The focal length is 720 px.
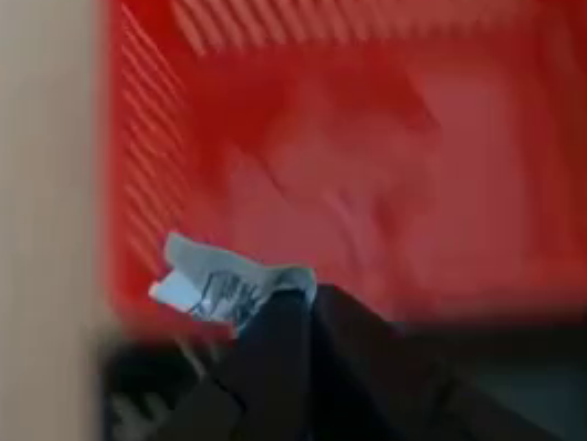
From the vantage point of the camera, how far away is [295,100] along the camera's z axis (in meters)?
0.25

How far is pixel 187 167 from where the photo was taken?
240 millimetres

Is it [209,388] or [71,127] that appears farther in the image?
[71,127]

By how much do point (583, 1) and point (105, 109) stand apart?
148 millimetres

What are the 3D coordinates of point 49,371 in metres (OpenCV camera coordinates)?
(-0.078, 0.048, 0.224)

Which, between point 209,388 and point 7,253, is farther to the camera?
point 7,253

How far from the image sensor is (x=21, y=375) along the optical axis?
22.4cm

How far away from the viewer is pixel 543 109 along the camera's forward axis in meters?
0.25

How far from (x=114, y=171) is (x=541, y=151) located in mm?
142

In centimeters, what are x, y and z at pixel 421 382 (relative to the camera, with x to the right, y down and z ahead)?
(1.3, 1.6, 7.5)

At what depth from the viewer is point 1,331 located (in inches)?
8.94

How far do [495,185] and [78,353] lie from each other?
14.5 cm

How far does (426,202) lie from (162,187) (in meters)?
0.09

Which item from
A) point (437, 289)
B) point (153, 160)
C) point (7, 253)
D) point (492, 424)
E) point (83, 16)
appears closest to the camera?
point (492, 424)

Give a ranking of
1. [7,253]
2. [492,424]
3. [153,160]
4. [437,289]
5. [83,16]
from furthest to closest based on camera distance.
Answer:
[83,16] → [7,253] → [153,160] → [437,289] → [492,424]

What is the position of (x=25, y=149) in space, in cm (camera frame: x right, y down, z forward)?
(-9.4, -2.5, 24.2)

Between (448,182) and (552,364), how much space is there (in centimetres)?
6.4

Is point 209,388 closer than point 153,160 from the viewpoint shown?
Yes

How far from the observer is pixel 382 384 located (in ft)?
0.24

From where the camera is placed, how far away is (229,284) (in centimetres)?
12.1

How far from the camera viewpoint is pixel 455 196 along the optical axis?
0.784ft

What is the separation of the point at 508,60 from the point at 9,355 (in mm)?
193

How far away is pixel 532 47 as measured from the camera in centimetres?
24.9
